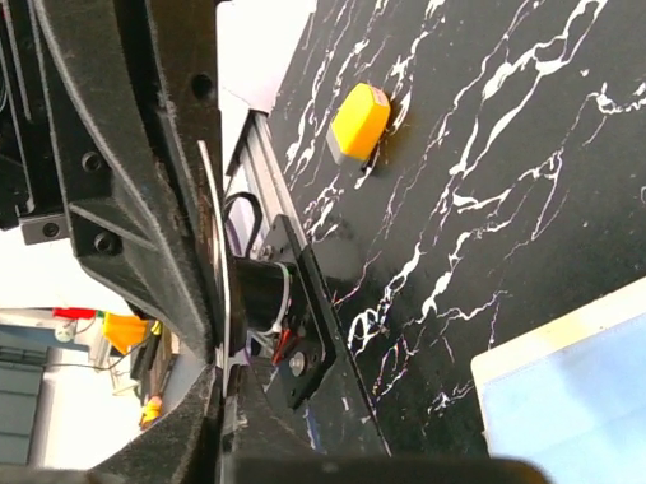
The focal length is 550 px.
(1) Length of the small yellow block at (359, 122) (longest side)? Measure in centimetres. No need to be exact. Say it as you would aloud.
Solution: Six centimetres
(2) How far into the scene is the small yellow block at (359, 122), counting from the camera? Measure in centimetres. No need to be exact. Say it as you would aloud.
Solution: Thirty-nine centimetres
